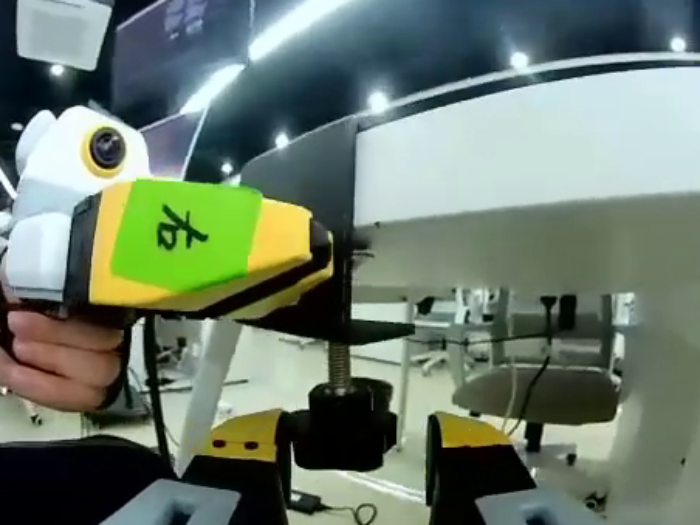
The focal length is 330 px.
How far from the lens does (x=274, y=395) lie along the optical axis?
2.047 m

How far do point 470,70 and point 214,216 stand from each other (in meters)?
3.471

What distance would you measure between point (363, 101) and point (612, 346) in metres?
3.447

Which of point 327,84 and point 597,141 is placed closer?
point 597,141

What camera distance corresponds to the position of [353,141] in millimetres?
75

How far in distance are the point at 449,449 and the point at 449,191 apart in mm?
68

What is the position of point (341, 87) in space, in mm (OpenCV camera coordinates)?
(-107, -1930, 3251)

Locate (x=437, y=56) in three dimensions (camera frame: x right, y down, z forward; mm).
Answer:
(822, -1972, 2606)

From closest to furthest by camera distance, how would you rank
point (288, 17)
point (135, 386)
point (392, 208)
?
point (392, 208) < point (135, 386) < point (288, 17)

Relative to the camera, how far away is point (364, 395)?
0.319 feet

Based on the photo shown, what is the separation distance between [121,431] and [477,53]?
378.0 centimetres

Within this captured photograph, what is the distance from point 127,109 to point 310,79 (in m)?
2.786

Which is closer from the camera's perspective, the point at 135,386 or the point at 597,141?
the point at 597,141

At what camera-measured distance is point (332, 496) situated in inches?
35.26

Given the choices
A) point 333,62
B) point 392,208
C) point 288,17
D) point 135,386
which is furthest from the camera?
point 333,62

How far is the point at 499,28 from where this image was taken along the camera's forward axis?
2.100 meters

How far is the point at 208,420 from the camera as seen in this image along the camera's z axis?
55.0 cm

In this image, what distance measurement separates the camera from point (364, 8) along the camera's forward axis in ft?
7.095

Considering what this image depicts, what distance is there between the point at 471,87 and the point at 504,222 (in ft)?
11.283

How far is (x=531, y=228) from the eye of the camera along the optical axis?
6.2cm

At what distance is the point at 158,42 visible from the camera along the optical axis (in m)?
0.698

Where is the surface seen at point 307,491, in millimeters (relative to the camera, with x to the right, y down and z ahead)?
(-154, 790, 921)

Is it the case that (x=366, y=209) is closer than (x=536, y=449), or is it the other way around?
(x=366, y=209)
